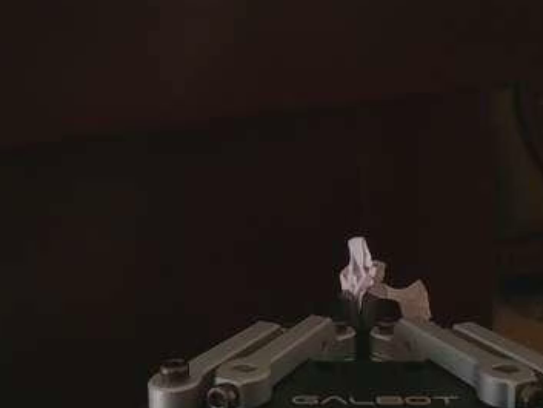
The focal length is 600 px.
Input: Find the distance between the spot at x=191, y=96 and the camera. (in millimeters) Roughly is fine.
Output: 330 mm
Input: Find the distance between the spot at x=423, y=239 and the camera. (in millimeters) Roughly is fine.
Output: 811 mm
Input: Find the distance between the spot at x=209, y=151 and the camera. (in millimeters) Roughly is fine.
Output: 734 mm
